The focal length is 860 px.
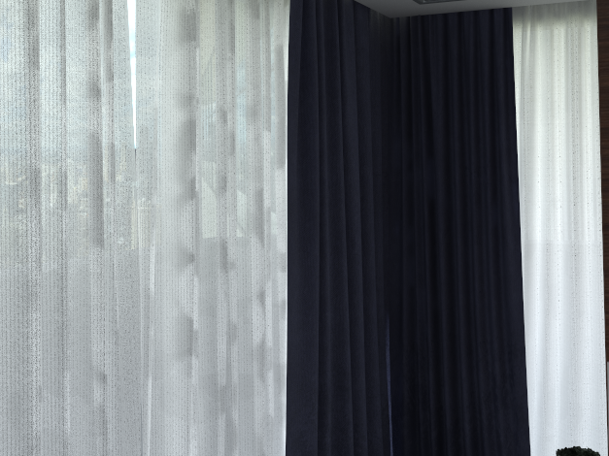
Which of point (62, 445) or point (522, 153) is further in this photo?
point (522, 153)

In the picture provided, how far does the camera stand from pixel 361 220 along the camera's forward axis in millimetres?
3985

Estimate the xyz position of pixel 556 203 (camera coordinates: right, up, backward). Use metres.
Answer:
(1.20, 0.12, -4.07)

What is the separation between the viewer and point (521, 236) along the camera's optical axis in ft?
13.4

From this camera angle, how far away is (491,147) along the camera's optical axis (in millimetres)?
4068

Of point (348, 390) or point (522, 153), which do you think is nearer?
point (348, 390)

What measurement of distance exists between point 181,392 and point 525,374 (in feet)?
6.77

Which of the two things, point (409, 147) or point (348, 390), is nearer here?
point (348, 390)

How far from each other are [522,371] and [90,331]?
2.46 meters

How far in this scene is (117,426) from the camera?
7.76 ft

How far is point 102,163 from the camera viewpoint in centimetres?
221

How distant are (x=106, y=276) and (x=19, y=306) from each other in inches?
13.2

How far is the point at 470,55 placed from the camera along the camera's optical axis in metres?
4.05

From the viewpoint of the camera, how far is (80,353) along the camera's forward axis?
224 centimetres

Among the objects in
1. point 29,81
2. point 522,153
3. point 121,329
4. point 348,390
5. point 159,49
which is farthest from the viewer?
point 522,153

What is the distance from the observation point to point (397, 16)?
4185 mm

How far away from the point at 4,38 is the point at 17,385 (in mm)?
796

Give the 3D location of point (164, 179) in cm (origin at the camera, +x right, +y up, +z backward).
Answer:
(-42, 15, -258)

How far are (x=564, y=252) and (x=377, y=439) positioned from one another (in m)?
1.24

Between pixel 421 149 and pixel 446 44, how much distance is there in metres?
0.54

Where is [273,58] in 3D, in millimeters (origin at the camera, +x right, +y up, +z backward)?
(-117, 635, -3177)

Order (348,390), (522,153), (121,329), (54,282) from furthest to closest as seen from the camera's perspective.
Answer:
1. (522,153)
2. (348,390)
3. (121,329)
4. (54,282)

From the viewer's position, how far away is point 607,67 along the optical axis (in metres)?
2.50
